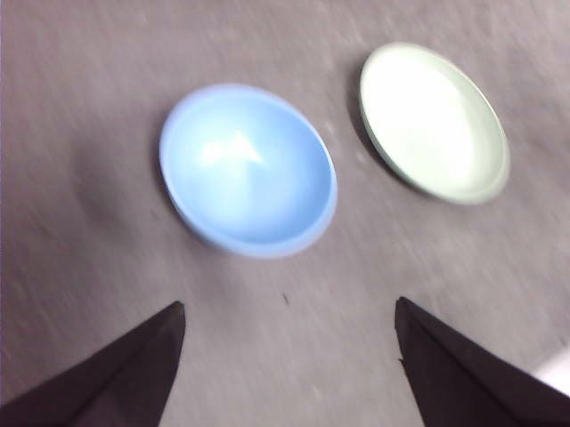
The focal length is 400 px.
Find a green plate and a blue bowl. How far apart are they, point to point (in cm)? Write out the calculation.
Green plate: at (434, 121), depth ≈ 49.9 cm
Blue bowl: at (248, 170), depth ≈ 36.4 cm
Difference across the image ≈ 22.7 cm
Depth difference = 49.9 - 36.4 = 13.5 cm
Distance = √(difference across the image² + depth difference²) = √(22.7² + 13.5²) = 26.4 cm
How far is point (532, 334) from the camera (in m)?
0.430
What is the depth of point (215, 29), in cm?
42.4
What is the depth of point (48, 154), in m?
0.311
